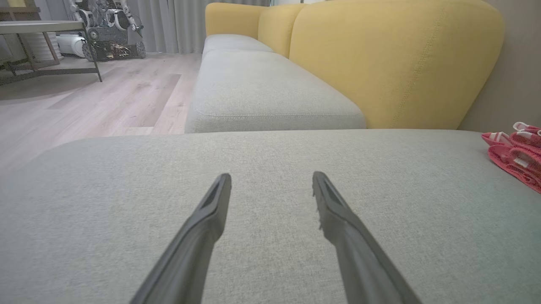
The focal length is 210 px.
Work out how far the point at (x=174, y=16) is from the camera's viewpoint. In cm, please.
297.6 cm

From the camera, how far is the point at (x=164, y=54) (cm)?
303.3 cm

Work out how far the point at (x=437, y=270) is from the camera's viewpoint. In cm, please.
18.7 cm

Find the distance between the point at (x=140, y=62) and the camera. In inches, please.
99.2 in

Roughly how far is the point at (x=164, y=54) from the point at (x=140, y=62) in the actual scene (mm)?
629 mm

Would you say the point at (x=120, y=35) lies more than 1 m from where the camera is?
Yes

